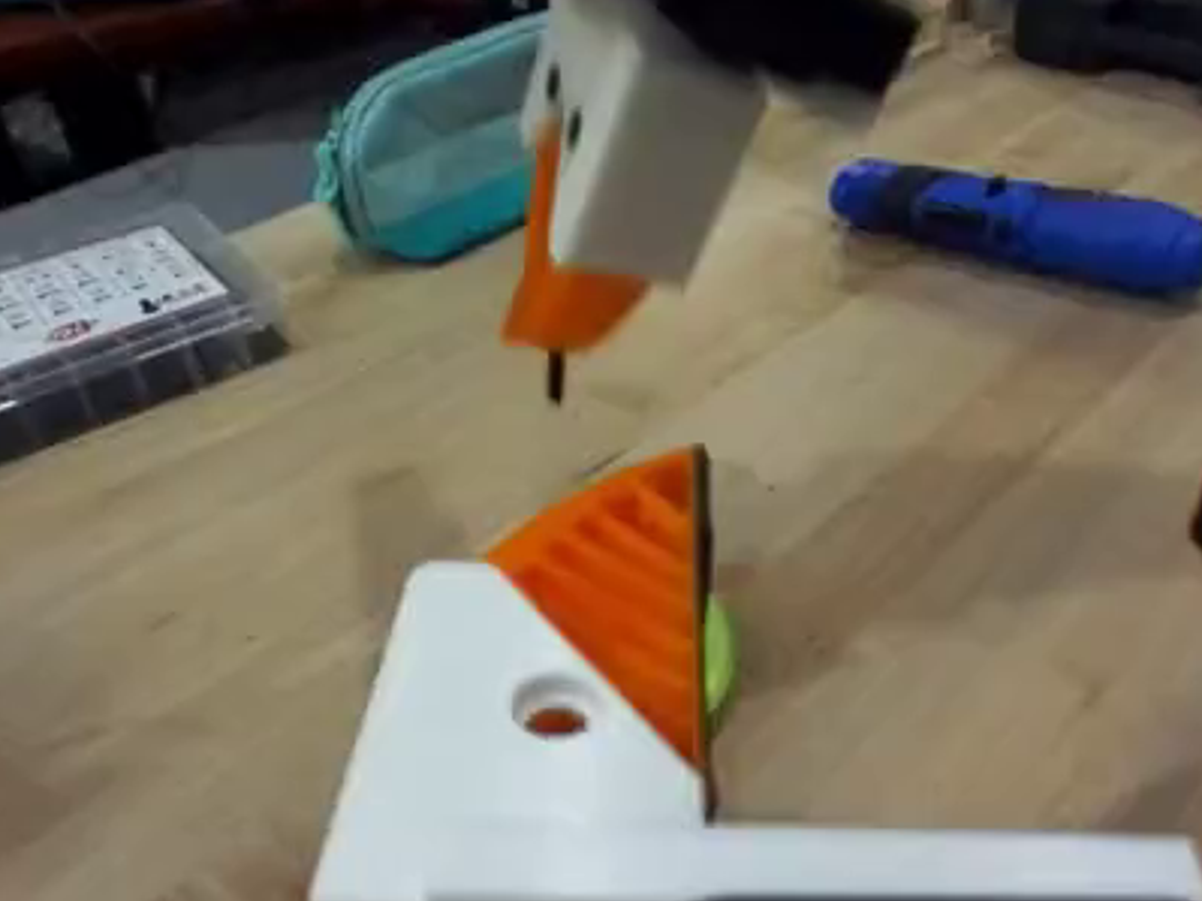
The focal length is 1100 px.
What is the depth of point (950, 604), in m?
0.403
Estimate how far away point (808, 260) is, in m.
0.609
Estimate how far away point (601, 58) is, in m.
0.234
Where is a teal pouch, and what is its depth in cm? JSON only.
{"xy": [435, 146], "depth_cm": 59.8}
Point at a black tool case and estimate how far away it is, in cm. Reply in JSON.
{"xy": [1200, 25], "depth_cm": 77.0}
